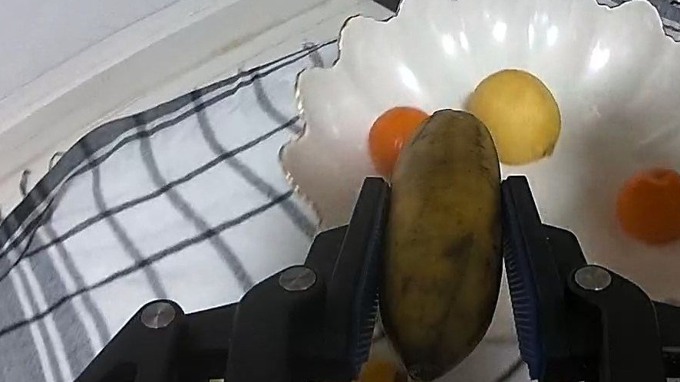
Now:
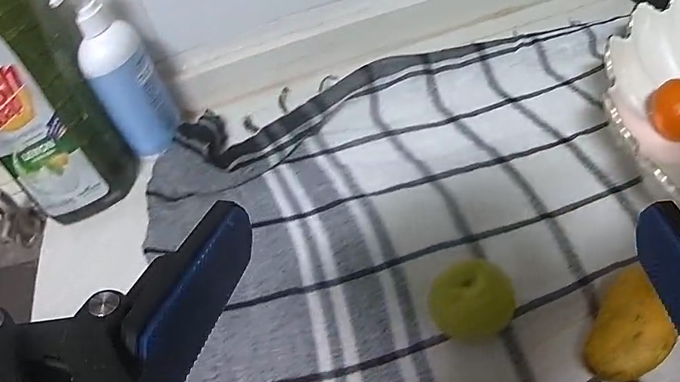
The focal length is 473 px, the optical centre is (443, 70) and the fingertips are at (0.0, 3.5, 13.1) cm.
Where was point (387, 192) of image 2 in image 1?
[105, 283]
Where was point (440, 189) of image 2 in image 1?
[151, 274]
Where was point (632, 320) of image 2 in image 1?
out of view
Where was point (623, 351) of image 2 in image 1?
out of view
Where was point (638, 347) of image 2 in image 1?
out of view
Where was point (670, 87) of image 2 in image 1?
[390, 118]
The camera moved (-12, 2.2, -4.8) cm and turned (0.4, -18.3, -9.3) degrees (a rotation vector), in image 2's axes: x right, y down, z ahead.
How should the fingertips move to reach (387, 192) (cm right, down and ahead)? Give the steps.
In image 1: (105, 283)
Lens distortion: too large to triangulate
Depth by eye ≈ 34.2 cm
Right of the camera ≈ -4.2 cm
Down from the camera ≈ 9.0 cm
From the fingertips = (right, down, depth) - fingertips = (-4.2, 9.0, 34.2) - (0.0, 3.5, 13.1) = (-4.2, 5.5, 21.1) cm
Would closing now pinch that exact spot? no
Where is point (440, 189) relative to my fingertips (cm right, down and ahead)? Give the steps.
In image 1: (151, 274)
Lens distortion: too large to triangulate
Depth by eye ≈ 34.0 cm
Right of the camera = (x - centre x) * depth / focal length = (440 - 443) * 34.0 / 473 = -0.2 cm
Down from the camera = (y - centre y) * depth / focal length = (189 - 70) * 34.0 / 473 = 8.6 cm
From the fingertips = (right, down, depth) - fingertips = (-0.2, 8.6, 34.0) - (0.0, 3.5, 13.1) = (-0.2, 5.1, 20.9) cm
Would closing now pinch that exact spot? no
